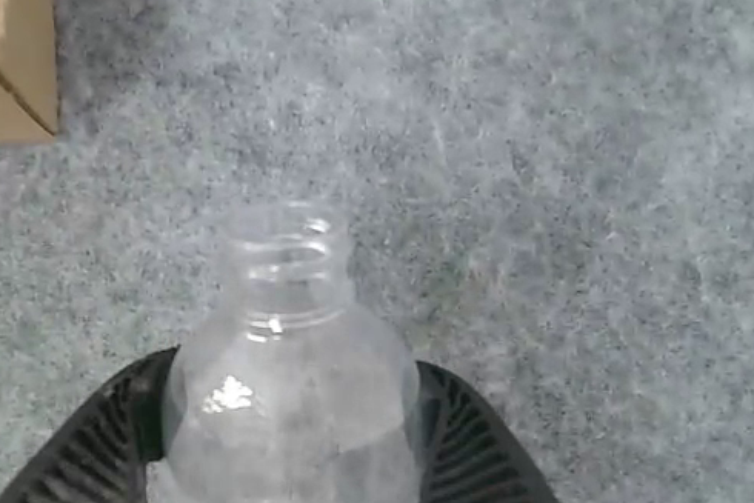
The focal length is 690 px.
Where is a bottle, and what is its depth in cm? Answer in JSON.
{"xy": [294, 443], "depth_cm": 12.4}
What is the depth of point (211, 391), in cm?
12.7
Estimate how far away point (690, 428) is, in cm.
19.8
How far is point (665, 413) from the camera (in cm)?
19.8
